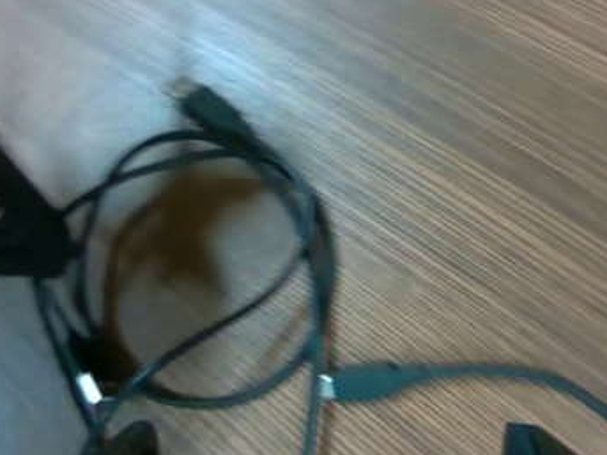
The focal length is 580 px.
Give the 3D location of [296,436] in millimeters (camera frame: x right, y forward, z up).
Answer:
(-2, 210, -77)

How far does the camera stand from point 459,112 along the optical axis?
23.0cm

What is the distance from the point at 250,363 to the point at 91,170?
0.373ft

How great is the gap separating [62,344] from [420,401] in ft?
0.479

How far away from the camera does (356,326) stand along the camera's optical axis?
0.709ft

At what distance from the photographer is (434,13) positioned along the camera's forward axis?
24.4 cm

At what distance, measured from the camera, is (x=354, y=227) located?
22.6cm

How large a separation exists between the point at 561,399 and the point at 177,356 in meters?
0.144

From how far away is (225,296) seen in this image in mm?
231

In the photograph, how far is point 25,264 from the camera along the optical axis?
208 mm

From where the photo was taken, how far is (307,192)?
0.768ft

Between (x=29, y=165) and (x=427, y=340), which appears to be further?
(x=29, y=165)

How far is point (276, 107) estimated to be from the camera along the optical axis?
0.248m

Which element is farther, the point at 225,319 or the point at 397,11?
the point at 397,11

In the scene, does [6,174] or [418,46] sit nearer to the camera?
[6,174]

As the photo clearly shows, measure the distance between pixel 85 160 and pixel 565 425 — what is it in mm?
223

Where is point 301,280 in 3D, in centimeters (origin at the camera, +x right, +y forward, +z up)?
(0.0, 22.6, -2.1)

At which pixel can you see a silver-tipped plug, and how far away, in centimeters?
(363, 386), 20.8 centimeters
